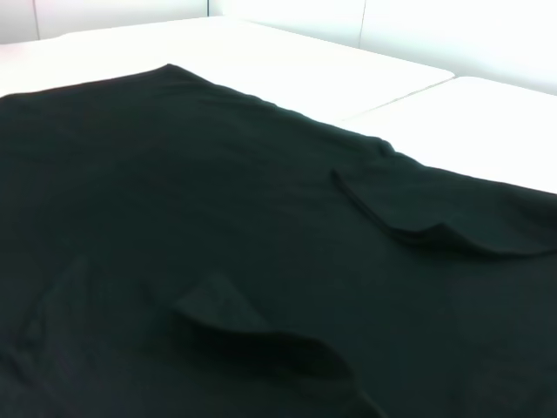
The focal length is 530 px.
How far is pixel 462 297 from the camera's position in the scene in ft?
1.202

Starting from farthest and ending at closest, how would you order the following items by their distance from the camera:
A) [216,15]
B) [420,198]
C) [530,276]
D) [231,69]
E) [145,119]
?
1. [216,15]
2. [231,69]
3. [145,119]
4. [420,198]
5. [530,276]

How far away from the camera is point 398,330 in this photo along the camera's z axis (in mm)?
333

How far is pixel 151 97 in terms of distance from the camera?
0.682 m

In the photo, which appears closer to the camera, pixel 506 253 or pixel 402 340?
pixel 402 340

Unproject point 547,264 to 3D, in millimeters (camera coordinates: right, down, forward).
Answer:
(210, 40, 409)

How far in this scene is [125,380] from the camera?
0.923 ft

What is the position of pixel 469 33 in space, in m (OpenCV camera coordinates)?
(0.333, -0.302, 0.905)

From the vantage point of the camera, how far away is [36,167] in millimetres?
492

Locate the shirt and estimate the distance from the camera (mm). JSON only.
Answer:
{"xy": [218, 199], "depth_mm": 465}

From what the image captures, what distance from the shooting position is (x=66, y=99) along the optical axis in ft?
2.156

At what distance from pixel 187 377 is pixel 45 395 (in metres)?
0.071

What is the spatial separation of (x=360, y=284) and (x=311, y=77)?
0.525 meters

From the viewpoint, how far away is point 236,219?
0.440m

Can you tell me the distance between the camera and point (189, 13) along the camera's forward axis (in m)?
1.156

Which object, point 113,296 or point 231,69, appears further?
point 231,69

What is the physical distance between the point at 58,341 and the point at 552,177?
0.498m

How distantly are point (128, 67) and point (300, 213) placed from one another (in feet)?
1.554
